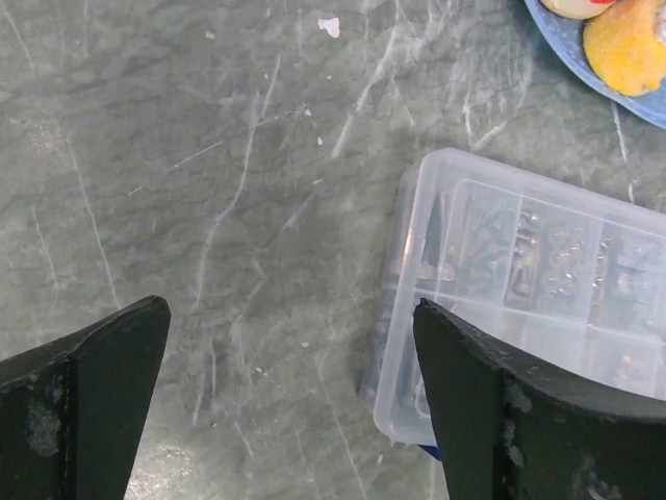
### What's the camera's distance to pixel (254, 402)? Reply in plain English.
It's 0.222 m away.

### I want the one farther from the camera, pixel (380, 417) or pixel (634, 300). Reply in plain English.
Pixel (634, 300).

### 0.1 m: is pixel (37, 29) farther than that from the camera?
Yes

### How far away does pixel (48, 420) sit from the point where this was shot? Reply in plain English.
I'd estimate 0.078 m.

### What is the distance between the camera and pixel (349, 246)? Reply in plain English.
The depth is 0.239 m.

### How far off is pixel (206, 383) from whoever took this picture? Reply in plain English.
Depth: 0.215 m.

### How far from pixel (634, 300) is pixel (380, 417)? Reply in plain English.
Straight line: 0.154 m.

